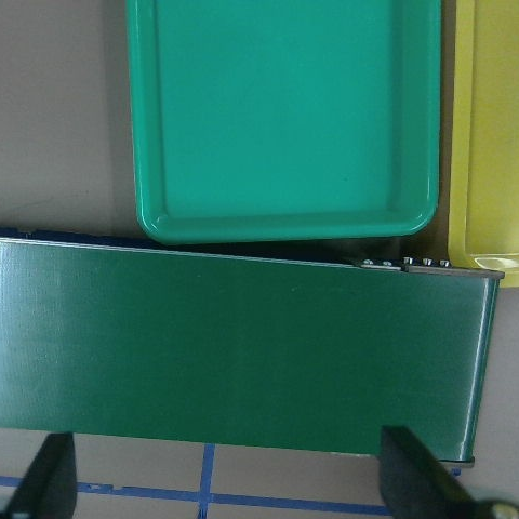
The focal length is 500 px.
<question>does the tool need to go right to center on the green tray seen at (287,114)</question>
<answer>Yes</answer>
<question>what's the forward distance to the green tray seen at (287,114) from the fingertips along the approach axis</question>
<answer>About 29.0 cm</answer>
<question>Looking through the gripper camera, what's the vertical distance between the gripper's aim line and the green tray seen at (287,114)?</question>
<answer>Up by 15.1 cm</answer>
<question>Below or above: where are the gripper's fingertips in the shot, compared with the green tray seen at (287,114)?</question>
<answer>Below</answer>
